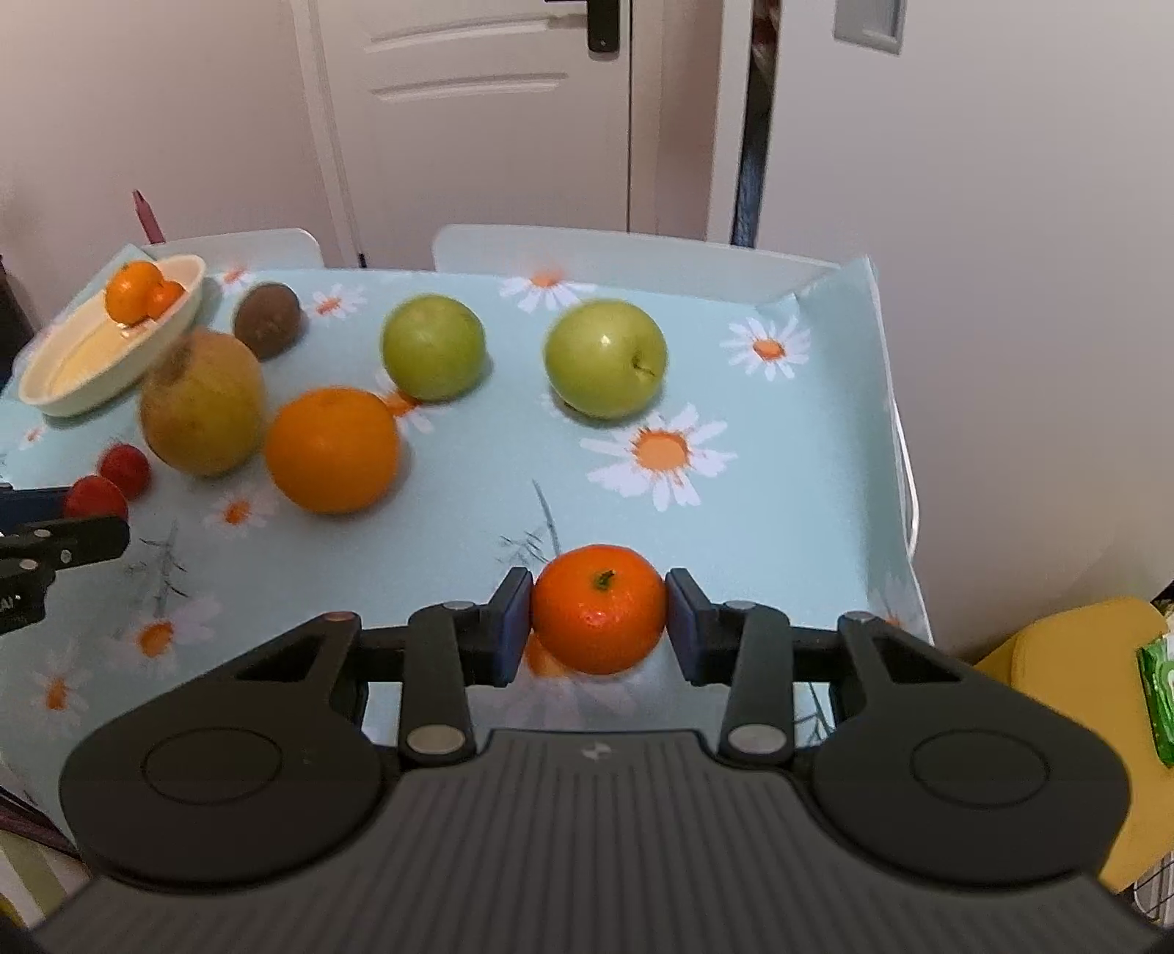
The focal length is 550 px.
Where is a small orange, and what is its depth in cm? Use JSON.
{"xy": [596, 604], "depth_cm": 12.4}
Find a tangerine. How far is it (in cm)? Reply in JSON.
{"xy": [140, 286], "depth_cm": 32.4}
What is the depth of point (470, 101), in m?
1.019
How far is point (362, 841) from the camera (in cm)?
3.9
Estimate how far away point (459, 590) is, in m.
0.196
